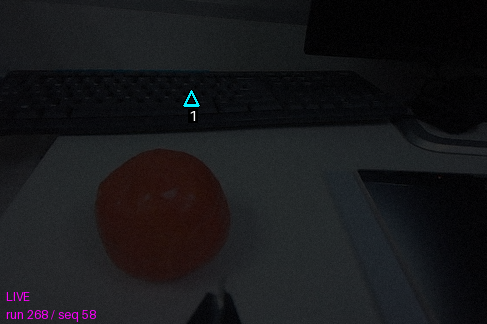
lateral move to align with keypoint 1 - 2.6 inches left.
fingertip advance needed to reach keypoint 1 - 12.8 inches.
